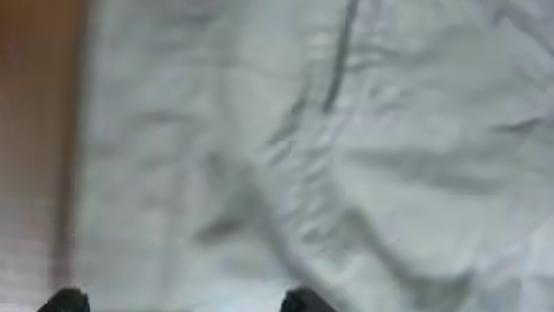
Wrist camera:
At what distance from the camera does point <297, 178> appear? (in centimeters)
Somewhere near 26.9 cm.
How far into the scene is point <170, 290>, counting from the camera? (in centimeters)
24.9 cm, roughly.
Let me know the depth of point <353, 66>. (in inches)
Depth: 10.6 in.
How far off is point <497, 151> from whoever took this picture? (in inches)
13.2 in or so.
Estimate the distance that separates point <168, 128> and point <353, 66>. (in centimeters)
I'd say 9.6 cm.
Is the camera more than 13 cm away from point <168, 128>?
yes
